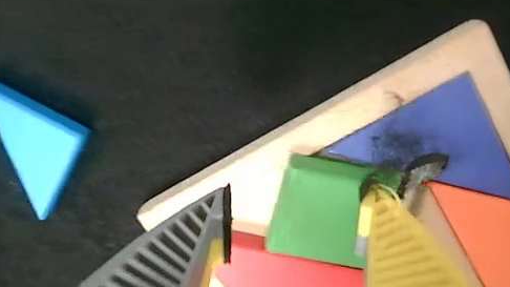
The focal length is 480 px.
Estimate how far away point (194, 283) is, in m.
0.098
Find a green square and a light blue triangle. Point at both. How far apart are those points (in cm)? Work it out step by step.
Green square: pixel (312, 212), depth ≈ 14.6 cm
Light blue triangle: pixel (33, 142), depth ≈ 14.1 cm
Offset in the image plane ≈ 8.6 cm
Depth offset = 14.6 - 14.1 = 0.5 cm
Total distance = √(offset in the image plane² + depth offset²) = √(8.6² + 0.5²) = 8.6 cm
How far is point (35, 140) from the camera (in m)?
0.141
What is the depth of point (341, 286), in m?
0.157
